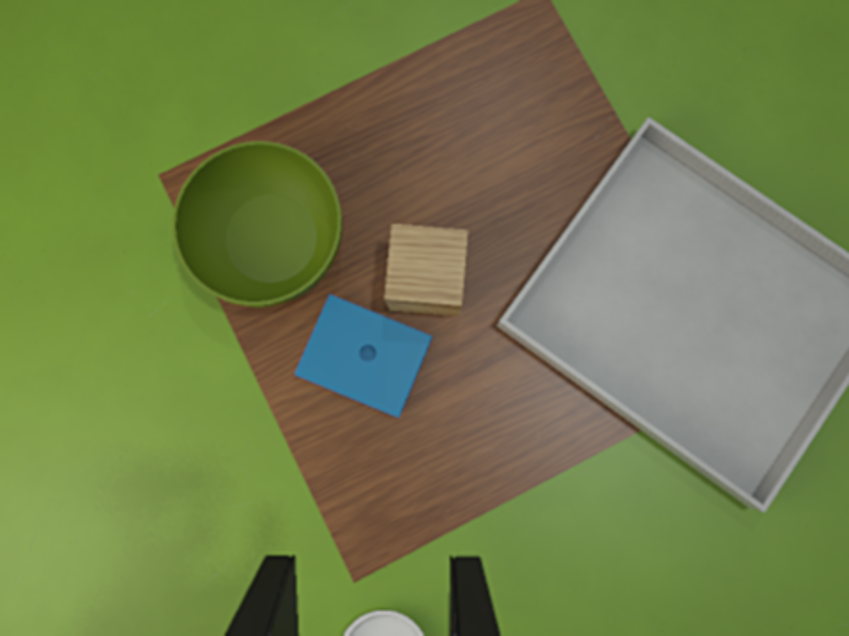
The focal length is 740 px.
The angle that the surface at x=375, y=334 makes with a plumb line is 89 degrees.
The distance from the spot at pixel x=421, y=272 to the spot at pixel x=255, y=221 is 13.4 cm.
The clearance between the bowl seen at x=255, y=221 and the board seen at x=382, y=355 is 1.4 cm.
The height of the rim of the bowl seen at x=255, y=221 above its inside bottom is 4.2 cm.
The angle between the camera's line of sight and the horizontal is 82 degrees.
